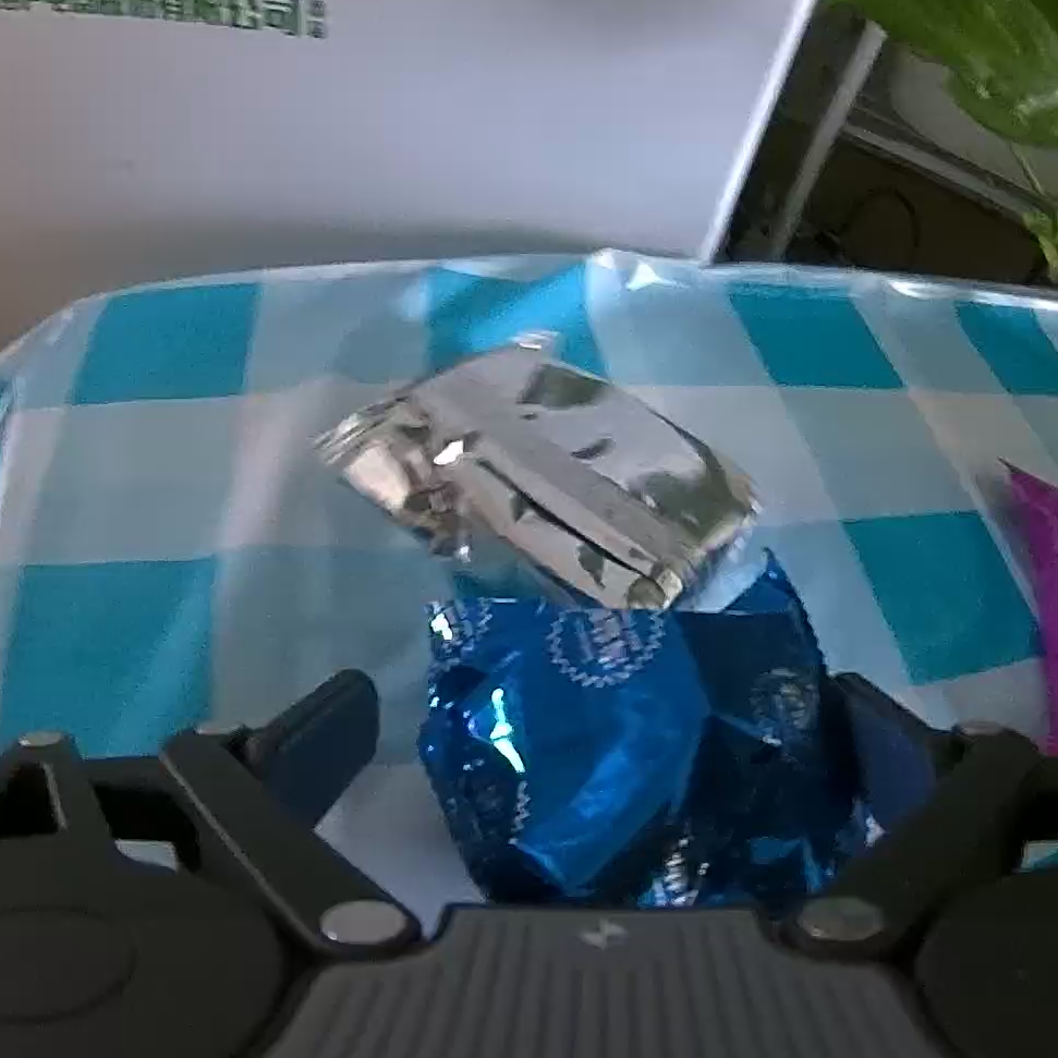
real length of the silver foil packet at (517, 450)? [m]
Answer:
0.081
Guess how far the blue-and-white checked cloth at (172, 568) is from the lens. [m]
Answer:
0.172
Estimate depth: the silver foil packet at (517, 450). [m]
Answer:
0.179
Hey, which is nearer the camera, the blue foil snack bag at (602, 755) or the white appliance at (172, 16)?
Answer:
blue foil snack bag
